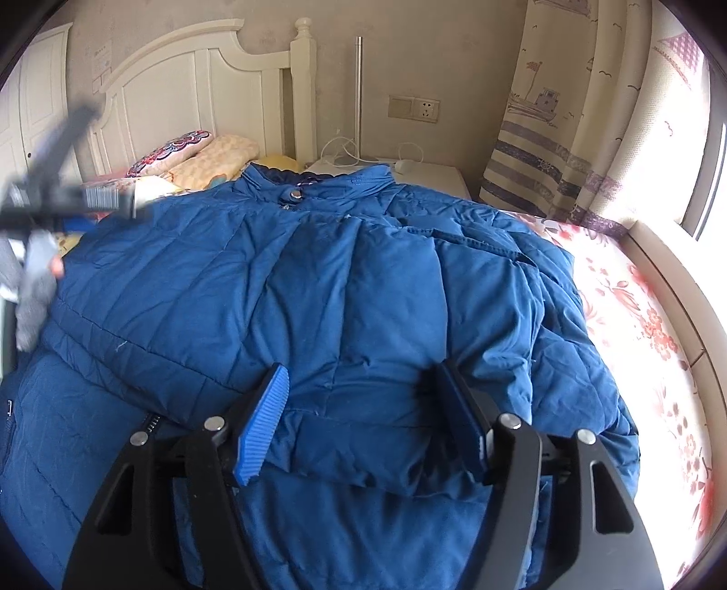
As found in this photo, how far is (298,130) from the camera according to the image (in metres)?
0.892

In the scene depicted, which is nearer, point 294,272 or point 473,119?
point 294,272

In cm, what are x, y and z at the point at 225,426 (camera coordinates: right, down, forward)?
(-4.1, 3.7, 6.9)

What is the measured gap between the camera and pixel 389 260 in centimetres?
14.3

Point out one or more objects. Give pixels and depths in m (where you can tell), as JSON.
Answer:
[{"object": "white nightstand", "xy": [427, 174], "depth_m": 0.834}, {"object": "window ledge", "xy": [672, 272]}, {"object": "large blue padded jacket", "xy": [317, 282], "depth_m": 0.138}, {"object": "white headboard", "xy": [191, 91], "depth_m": 0.780}, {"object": "striped curtain", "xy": [567, 113], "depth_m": 0.428}]

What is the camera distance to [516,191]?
62.9 centimetres

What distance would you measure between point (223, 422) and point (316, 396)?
0.148 ft

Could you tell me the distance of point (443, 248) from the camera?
151 mm

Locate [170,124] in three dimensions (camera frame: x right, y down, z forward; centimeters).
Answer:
(-91.1, -82.1, 88.3)

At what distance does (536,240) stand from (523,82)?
2.109 ft

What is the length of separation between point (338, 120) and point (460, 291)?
3.299 ft

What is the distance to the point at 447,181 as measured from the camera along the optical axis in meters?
0.814

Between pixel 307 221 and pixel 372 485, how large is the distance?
0.155 m

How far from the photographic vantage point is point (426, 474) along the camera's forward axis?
0.089 metres

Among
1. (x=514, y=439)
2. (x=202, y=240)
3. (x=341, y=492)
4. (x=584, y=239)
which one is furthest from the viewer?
(x=584, y=239)

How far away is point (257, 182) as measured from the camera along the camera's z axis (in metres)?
0.317

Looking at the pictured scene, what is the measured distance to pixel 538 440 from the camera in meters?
0.060

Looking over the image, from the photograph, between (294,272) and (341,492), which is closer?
(341,492)
